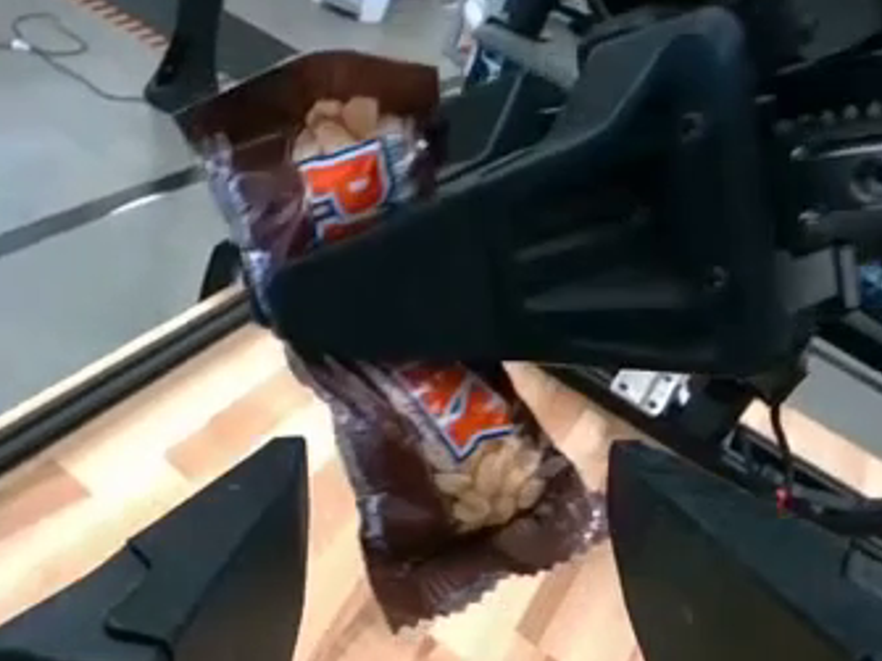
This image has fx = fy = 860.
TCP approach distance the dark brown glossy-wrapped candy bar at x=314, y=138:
3.9 centimeters
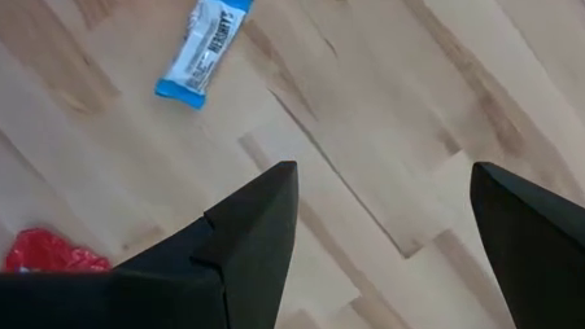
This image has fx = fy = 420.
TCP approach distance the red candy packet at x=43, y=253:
15.9 centimeters
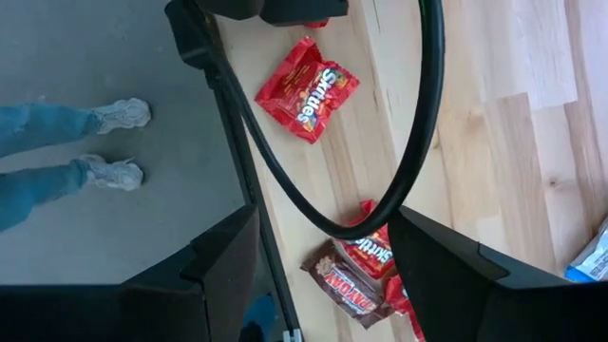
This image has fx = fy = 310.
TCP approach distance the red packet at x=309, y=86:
20.0 centimeters
